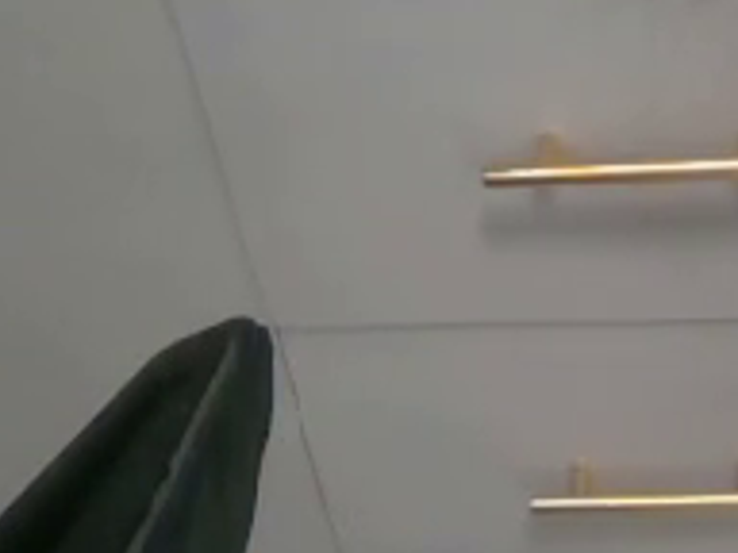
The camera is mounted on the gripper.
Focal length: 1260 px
Give me the range from the camera to the spot at 713,117. [inches] A rough figure will do. Answer in JSON. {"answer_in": 22}
Depth of the spot at 555,232 from the viewer? [inches] A rough figure will do. Answer in JSON. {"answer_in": 25}
which is nearer, the spot at 132,67 or the spot at 147,316
Answer in JSON. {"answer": "spot at 132,67"}
Compared with the spot at 324,355, is the spot at 405,82 farther from the camera? Answer in JSON. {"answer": false}
If I'm looking through this camera, how far away is the spot at 24,205? [inches] A rough figure will do. Answer in JSON. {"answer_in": 26}
Quick check: how far is the spot at 713,117 from the spot at 132,67? [inches] A rough figure will do. Answer in JSON. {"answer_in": 10}
distance the spot at 324,355 and the spot at 555,232
[inches] A rough figure will do. Answer in JSON. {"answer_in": 6}
how far between the spot at 24,205 and the spot at 147,316
[inches] A rough figure will do. Answer in JSON. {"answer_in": 3}
